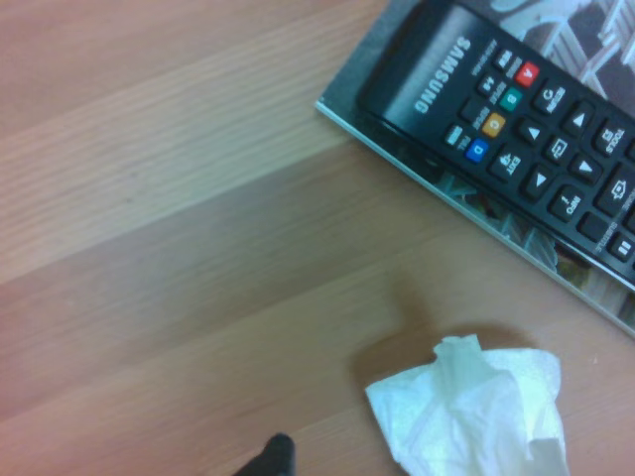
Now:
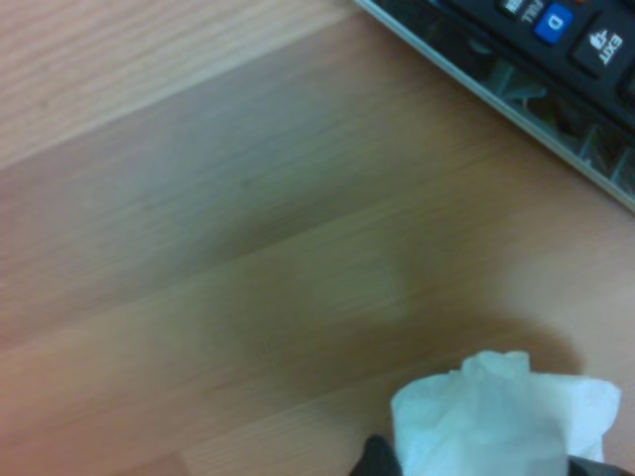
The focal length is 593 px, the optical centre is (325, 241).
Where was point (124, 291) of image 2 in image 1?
[179, 336]
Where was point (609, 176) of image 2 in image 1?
[523, 246]
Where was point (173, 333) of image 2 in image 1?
[214, 368]
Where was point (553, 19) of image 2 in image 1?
[477, 148]
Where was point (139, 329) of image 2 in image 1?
[189, 366]
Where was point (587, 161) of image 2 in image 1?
[507, 236]
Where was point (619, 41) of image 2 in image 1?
[518, 160]
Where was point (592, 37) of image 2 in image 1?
[501, 158]
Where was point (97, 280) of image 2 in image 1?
[160, 328]
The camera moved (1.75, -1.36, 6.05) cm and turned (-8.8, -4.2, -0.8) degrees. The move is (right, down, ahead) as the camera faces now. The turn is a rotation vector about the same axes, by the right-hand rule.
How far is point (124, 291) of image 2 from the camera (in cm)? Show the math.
In image 1: (179, 336)
Lens distortion: small
Corrected for the turn = (179, 336) rotated by (8.8, 4.2, 0.8) degrees = (225, 242)
Parallax in x = 225 - 124 = 101 px
Pixels from centre = 225 - 325 = -100 px
Depth = (focal length * move right - pixels from centre * move ahead) / parallax = (593 * 1.75 - (-100) * 6.05) / 101 = (1037.75 - (-605)) / 101 = 1642.75 / 101 = 16.3 cm
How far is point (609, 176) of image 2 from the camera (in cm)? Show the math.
In image 1: (523, 246)
Lens distortion: small
Corrected for the turn = (523, 246) rotated by (8.8, 4.2, 0.8) degrees = (576, 156)
Parallax in x = 576 - 609 = -33 px
Pixels from centre = 576 - 325 = 251 px
Depth = (focal length * move right - pixels from centre * move ahead) / parallax = (593 * 1.75 - 251 * 6.05) / (-33) = (1037.75 - 1518.55) / (-33) = -480.8 / (-33) = 14.6 cm
